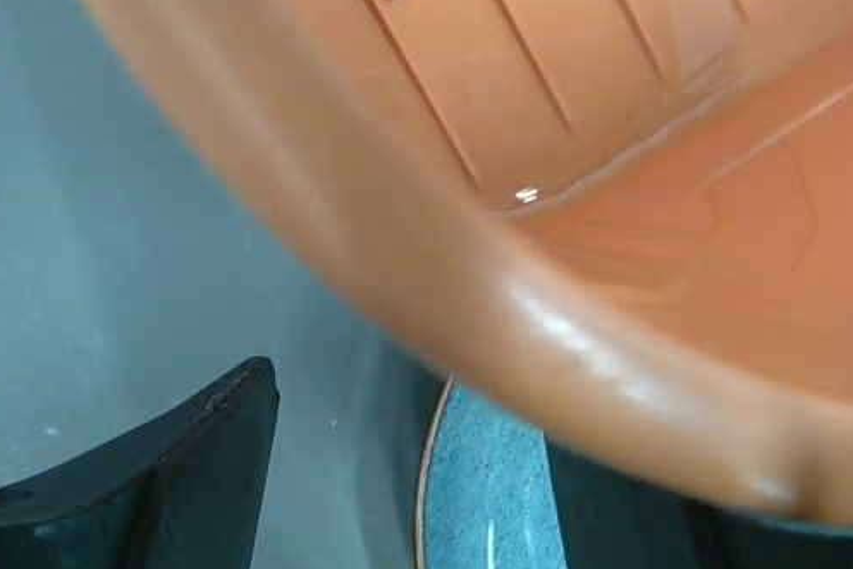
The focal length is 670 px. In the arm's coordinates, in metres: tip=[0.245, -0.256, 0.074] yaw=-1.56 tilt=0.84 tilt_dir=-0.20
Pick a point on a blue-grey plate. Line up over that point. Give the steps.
Blue-grey plate: pixel (489, 550)
Going straight down, the gripper lands at: (363, 337)
Gap right in the picture ≈ 0.035 m
Gap up in the picture ≈ -0.064 m
Picture right, in the arm's axes = (cos(yaw), sin(yaw)) = (cos(-1.56), sin(-1.56)) = (0.011, -1.000)
Picture up, in the arm's axes = (-sin(yaw), cos(yaw)) = (1.000, 0.011)
Move = gap right * picture right + gap up * picture up = 0.035 * (0.011, -1.000) + (-0.064) * (1.000, 0.011) = (-0.064, -0.036) m
New position = tip + move = (0.245, -0.256) + (-0.064, -0.036) = (0.181, -0.292) m
Length of the move = sqrt((-0.064)^2 + (-0.036)^2) = 0.073 m
Lined up already (within 0.02 m)? 0.073 >= 0.02, so no
